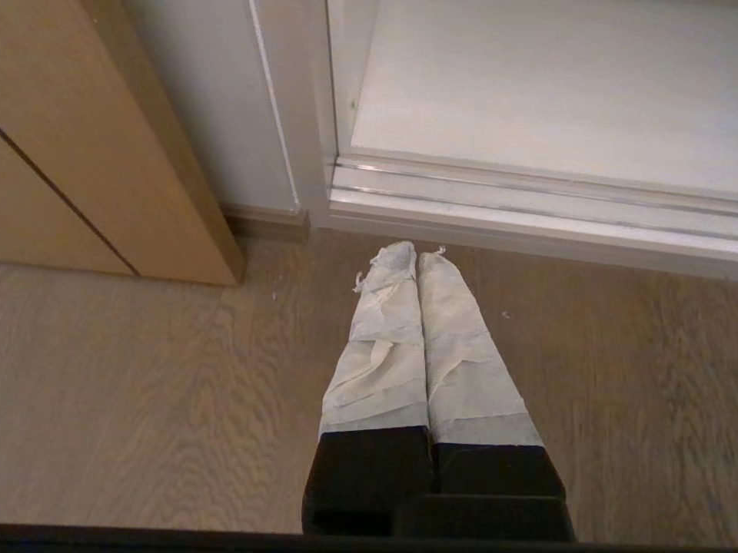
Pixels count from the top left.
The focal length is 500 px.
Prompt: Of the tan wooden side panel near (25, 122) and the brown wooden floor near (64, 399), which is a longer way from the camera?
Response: My answer is the brown wooden floor.

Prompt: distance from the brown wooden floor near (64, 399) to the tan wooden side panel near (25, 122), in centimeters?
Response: Looks like 43.3 centimeters.

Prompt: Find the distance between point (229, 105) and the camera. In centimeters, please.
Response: Approximately 57.8 centimeters.

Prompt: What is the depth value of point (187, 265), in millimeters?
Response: Around 713 millimeters.

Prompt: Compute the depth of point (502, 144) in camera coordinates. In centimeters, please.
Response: 82.8 centimeters.

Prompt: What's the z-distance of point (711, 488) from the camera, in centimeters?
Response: 67.9 centimeters.

